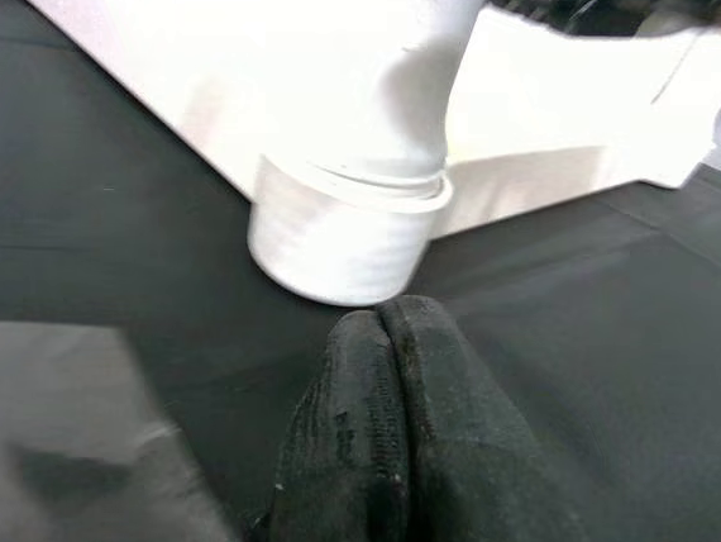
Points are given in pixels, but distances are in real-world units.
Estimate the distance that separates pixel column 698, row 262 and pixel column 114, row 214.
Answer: 29.6 centimetres
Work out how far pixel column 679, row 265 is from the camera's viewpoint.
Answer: 27.8 centimetres
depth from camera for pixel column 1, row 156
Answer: 17.6 centimetres
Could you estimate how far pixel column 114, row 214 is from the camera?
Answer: 16.9 centimetres
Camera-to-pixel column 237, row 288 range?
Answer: 15.9 centimetres
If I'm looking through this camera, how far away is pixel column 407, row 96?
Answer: 13.9 centimetres
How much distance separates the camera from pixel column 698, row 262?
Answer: 29.0 centimetres
